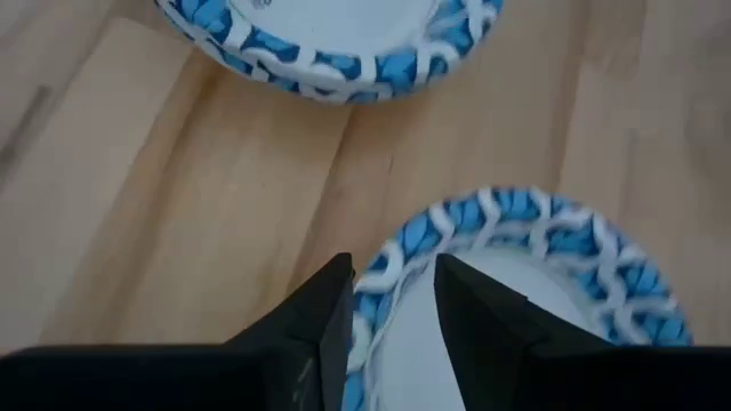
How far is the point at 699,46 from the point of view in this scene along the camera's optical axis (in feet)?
0.928

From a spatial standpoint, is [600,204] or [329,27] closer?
[329,27]

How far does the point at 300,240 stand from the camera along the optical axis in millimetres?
190

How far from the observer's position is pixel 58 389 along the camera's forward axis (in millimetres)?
36

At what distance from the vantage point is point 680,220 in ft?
0.807

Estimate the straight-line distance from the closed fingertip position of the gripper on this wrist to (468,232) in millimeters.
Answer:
76

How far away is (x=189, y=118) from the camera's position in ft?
0.621

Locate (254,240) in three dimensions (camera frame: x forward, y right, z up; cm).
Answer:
(18.5, -5.7, -1.5)

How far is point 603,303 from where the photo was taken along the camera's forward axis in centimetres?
19.1

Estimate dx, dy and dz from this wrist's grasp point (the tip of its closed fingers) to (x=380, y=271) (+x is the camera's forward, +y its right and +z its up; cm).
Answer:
(4.7, -0.5, -0.7)

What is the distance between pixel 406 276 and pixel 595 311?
0.109 m

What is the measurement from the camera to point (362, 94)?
0.168 meters

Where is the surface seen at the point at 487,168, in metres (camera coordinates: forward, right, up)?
(0.221, 0.071, 0.025)

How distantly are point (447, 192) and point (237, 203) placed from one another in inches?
4.51

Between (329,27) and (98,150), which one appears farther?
(329,27)

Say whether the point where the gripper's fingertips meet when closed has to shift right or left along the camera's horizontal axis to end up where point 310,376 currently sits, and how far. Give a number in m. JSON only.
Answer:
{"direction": "left", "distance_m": 0.019}

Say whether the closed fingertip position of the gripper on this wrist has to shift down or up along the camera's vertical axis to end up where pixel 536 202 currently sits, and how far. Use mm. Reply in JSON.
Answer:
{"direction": "up", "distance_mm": 22}

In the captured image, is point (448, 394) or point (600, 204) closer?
point (448, 394)

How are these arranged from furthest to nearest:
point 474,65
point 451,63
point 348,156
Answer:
1. point 474,65
2. point 348,156
3. point 451,63

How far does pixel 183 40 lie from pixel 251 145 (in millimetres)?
68

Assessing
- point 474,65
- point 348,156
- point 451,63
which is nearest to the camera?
point 451,63

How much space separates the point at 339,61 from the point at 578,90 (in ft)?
0.588

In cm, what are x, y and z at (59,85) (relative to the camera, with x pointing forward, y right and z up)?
(17.9, -15.1, 6.1)

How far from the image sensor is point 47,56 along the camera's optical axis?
181mm

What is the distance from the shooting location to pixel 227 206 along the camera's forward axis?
0.608 ft

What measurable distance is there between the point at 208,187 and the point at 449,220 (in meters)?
0.119

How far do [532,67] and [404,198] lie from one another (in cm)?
13.0
